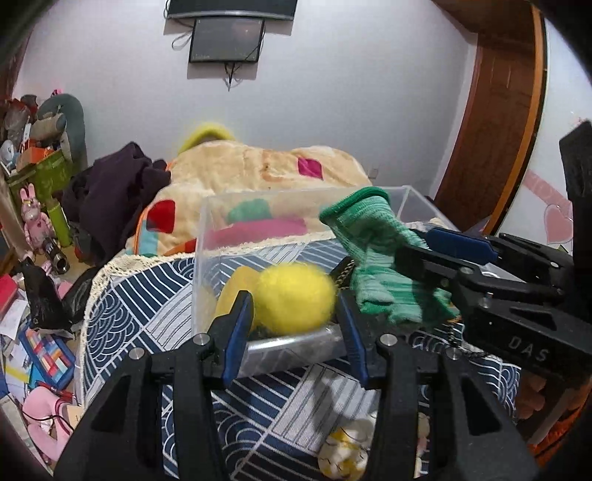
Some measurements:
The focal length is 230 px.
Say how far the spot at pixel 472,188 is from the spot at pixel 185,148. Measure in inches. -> 91.2
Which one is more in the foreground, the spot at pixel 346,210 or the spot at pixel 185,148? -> spot at pixel 346,210
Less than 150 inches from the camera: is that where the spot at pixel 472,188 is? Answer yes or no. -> Yes
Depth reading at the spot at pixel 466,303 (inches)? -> 2.8
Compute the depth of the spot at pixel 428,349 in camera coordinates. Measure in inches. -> 6.9
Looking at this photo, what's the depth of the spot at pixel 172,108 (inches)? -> 41.0
